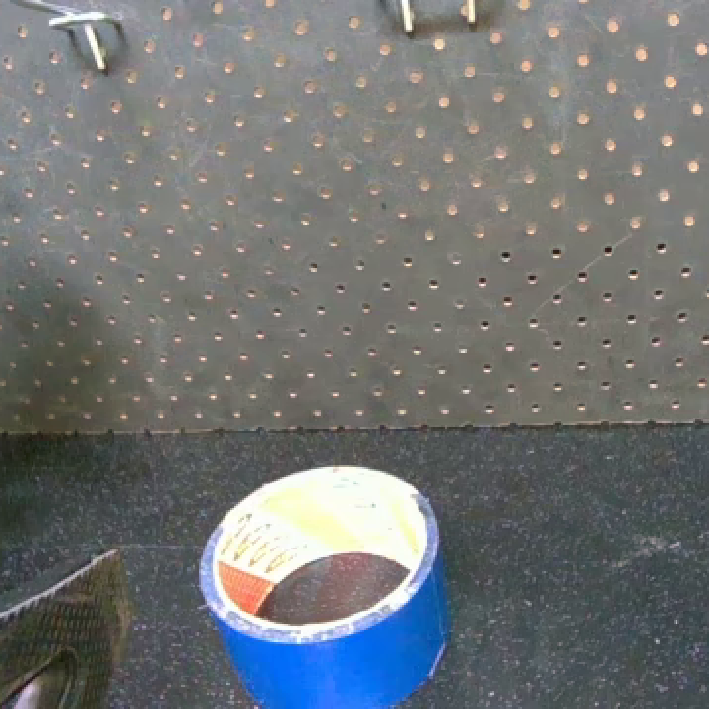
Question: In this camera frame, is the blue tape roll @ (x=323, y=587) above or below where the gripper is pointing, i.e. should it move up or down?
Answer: down

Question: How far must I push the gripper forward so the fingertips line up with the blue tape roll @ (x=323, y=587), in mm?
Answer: 132

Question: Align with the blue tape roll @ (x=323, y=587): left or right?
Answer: left

